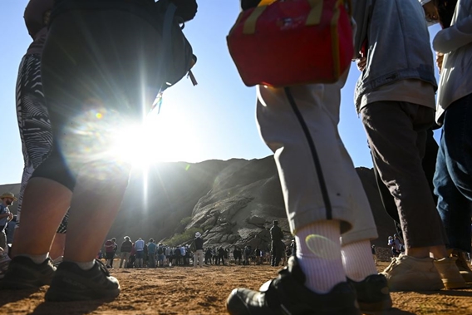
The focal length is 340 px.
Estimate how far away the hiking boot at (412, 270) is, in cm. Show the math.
Endpoints: (381, 273), (438, 272)
True size ≈ 28.5 cm
Size in pixels = √((438 − 381)² + (273 − 272)²) = 57 px
Distance from the camera = focal length × true size ÷ size in pixels = 340 × 28.5 ÷ 57 = 170.0 cm
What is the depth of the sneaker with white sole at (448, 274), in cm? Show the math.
Endpoints: (443, 257), (456, 288)
True size ≈ 17.8 cm
Size in pixels = √((456 − 443)² + (288 − 257)²) = 34 px
Distance from the camera = focal length × true size ÷ size in pixels = 340 × 17.8 ÷ 34 = 178.0 cm
